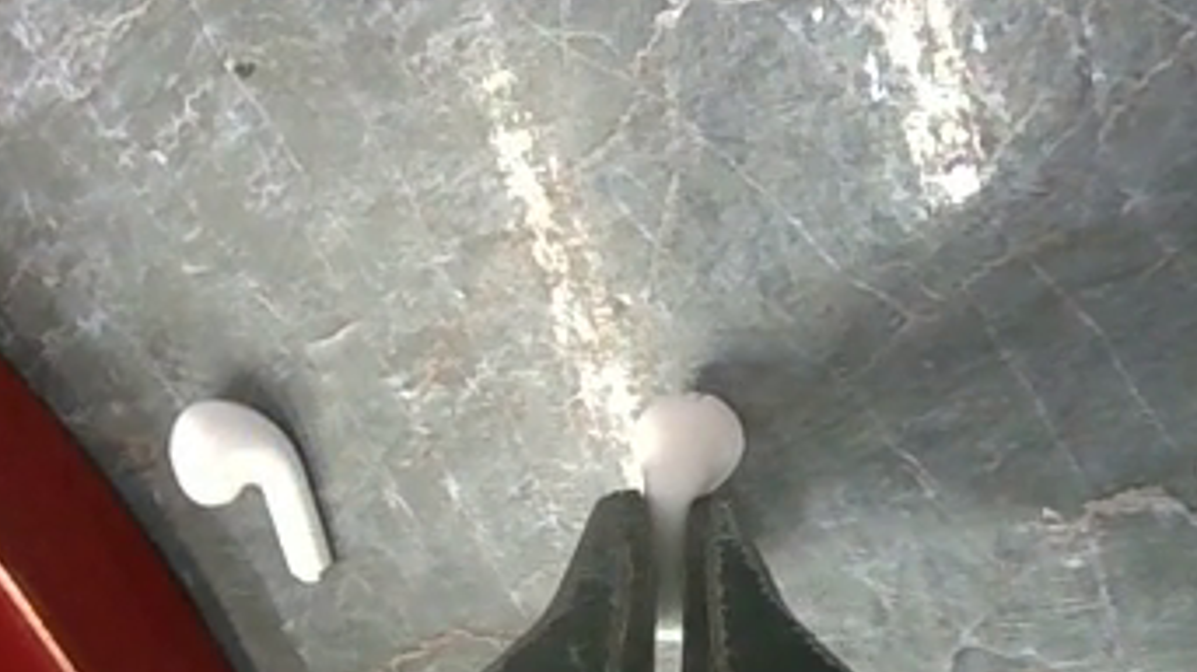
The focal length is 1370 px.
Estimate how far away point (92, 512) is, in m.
0.22
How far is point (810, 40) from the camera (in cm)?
13.5
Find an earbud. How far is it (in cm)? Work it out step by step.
Location: (229, 453)
Opposite edges: (176, 420), (325, 530)
Apparent size = sqrt((325 - 176)^2 + (530 - 420)^2) = 185 px
True size: about 2.7 cm
Distance = focal length * true size / apparent size = 1370 * 2.7 / 185 = 20.0 cm
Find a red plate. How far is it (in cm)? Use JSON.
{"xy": [64, 603], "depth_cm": 21.0}
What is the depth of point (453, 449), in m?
0.18
